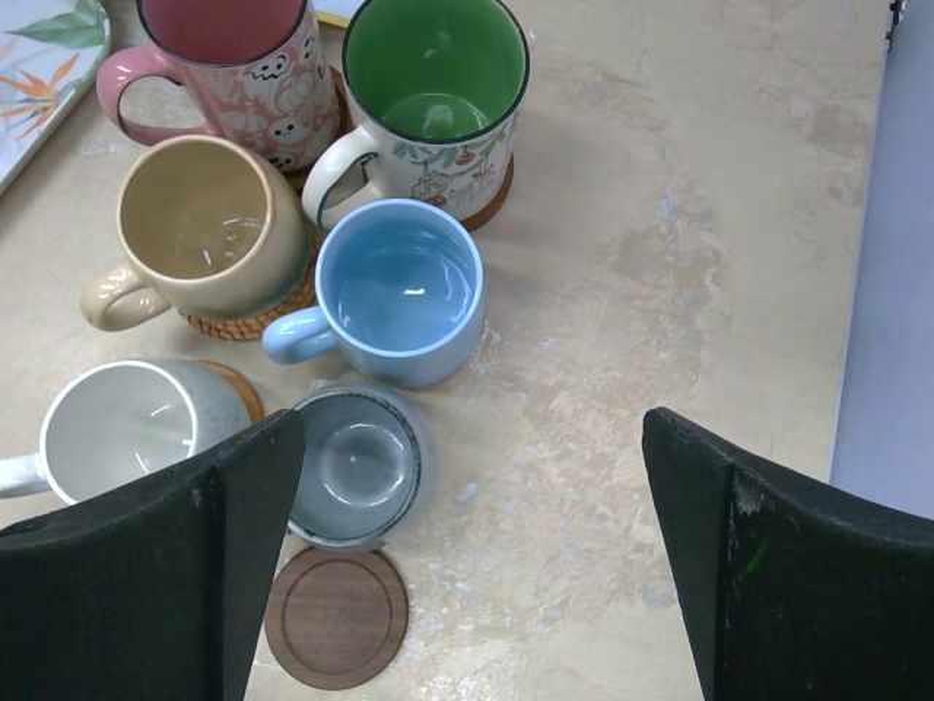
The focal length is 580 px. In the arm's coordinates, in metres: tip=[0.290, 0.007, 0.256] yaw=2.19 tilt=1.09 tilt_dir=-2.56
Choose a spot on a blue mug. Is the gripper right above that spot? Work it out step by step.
Blue mug: at (400, 266)
Going straight down, the gripper lands at: (451, 453)
Error right in the picture: about -0.036 m
Error up in the picture: about 0.127 m
Picture right, in the arm's axes = (cos(yaw), sin(yaw)) = (cos(2.19), sin(2.19)) = (-0.580, 0.814)
Picture up, in the arm's axes = (-sin(yaw), cos(yaw)) = (-0.814, -0.580)
Move = error right * picture right + error up * picture up = -0.036 * (-0.580, 0.814) + 0.127 * (-0.814, -0.580) = (-0.082, -0.103) m
Target = tip + move = (0.290, 0.007) + (-0.082, -0.103) = (0.208, -0.096) m
Distance to move = sqrt((-0.082)^2 + (-0.103)^2) = 0.132 m
Lined up (within 0.02 m)? 0.132 >= 0.02, so no
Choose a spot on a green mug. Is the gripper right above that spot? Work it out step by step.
Green mug: at (435, 69)
Going straight down, the gripper lands at: (451, 453)
Error right in the picture: about -0.014 m
Error up in the picture: about 0.247 m
Picture right, in the arm's axes = (cos(yaw), sin(yaw)) = (cos(2.19), sin(2.19)) = (-0.580, 0.814)
Picture up, in the arm's axes = (-sin(yaw), cos(yaw)) = (-0.814, -0.580)
Move = error right * picture right + error up * picture up = -0.014 * (-0.580, 0.814) + 0.247 * (-0.814, -0.580) = (-0.193, -0.155) m
Target = tip + move = (0.290, 0.007) + (-0.193, -0.155) = (0.097, -0.148) m
Distance to move = sqrt((-0.193)^2 + (-0.155)^2) = 0.248 m
Lined up (within 0.02 m)? 0.248 >= 0.02, so no
